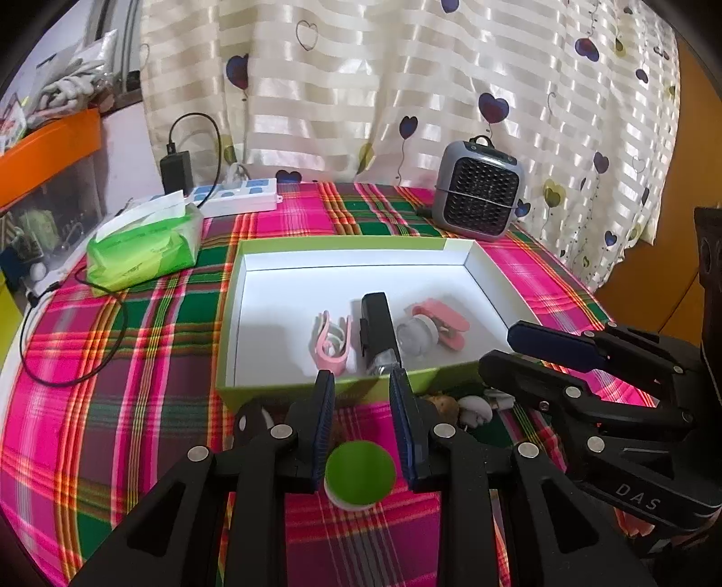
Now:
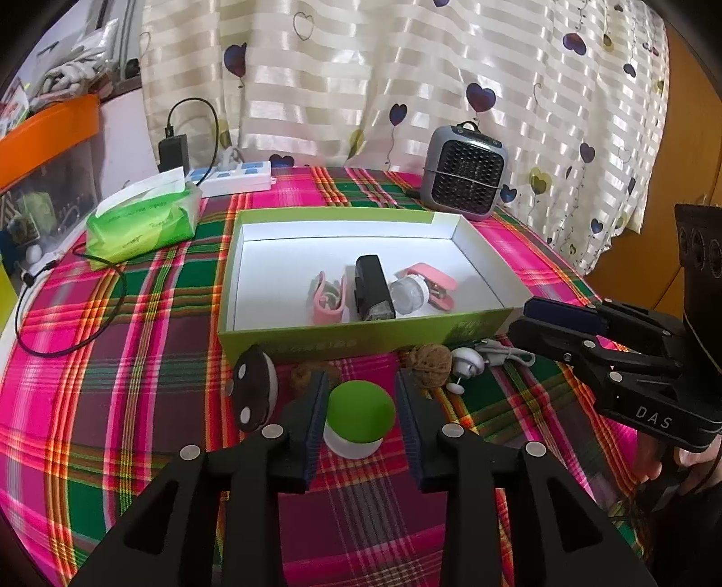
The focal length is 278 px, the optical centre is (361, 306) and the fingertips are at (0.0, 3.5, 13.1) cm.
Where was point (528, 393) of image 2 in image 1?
[536, 436]
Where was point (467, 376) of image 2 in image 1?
[474, 425]
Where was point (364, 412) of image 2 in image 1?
[365, 471]
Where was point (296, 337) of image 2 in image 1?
[297, 391]
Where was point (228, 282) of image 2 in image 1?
[227, 326]
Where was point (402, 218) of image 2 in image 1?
[412, 245]
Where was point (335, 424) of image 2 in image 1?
[336, 483]
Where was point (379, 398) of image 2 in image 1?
[381, 457]
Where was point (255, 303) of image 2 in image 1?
[256, 343]
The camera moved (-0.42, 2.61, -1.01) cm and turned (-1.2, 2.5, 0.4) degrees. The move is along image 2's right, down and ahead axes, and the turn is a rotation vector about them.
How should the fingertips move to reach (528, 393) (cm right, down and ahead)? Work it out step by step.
Match in image 1: (536, 436)
Lens distortion: too large to triangulate
Depth: about 17.7 cm
Right of the camera: about 12.7 cm
Down from the camera: about 6.6 cm
Offset = (right, down, depth) - fingertips = (12.7, 6.6, 17.7) - (0.0, 3.5, 13.1) = (12.7, 3.1, 4.6) cm
Is that point where the fingertips would close? no
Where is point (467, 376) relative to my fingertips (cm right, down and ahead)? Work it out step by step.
Match in image 1: (474, 425)
Lens distortion: too large to triangulate
Depth: about 16.8 cm
Right of the camera: about 7.0 cm
Down from the camera: about 4.5 cm
Offset = (right, down, depth) - fingertips = (7.0, 4.5, 16.8) - (0.0, 3.5, 13.1) = (7.0, 1.0, 3.7) cm
Is that point where the fingertips would close? no
